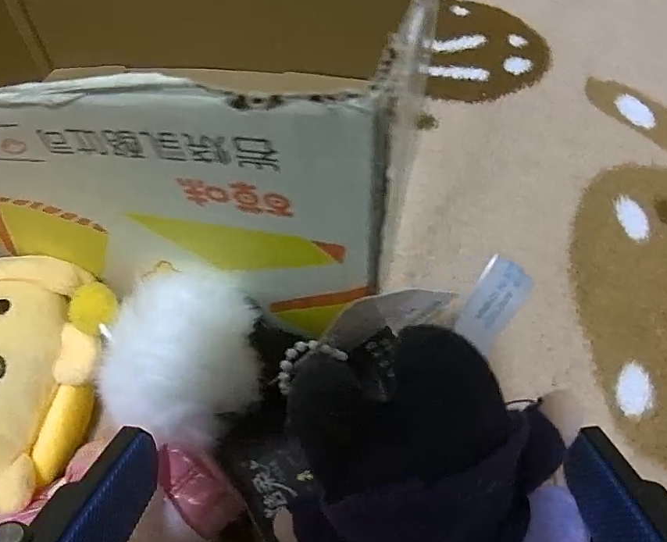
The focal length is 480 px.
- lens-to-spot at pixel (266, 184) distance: 0.092 meters
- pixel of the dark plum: not in the image
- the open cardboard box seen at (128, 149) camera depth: 0.088 meters
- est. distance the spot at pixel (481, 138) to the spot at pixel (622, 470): 0.165 meters
